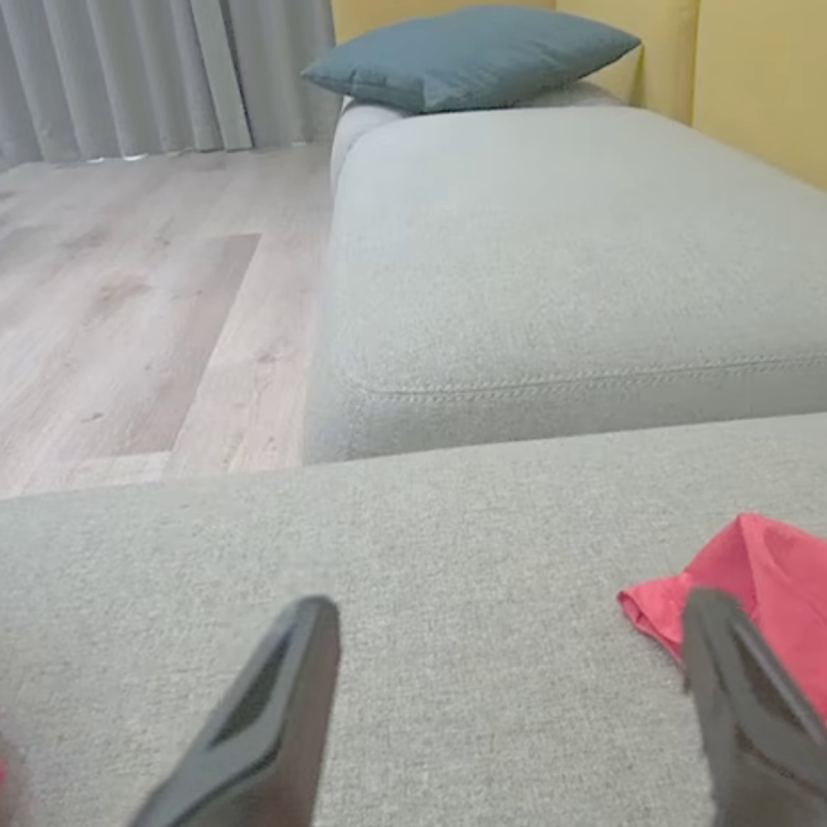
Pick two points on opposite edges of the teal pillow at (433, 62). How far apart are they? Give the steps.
True size ≈ 66.0 cm
Endpoints: (303, 77), (637, 40)
Size in the image = √((637 - 303)² + (77 - 40)²) = 336 px
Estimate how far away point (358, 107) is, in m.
1.750
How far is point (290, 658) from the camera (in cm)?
9.1
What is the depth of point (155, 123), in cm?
333.9
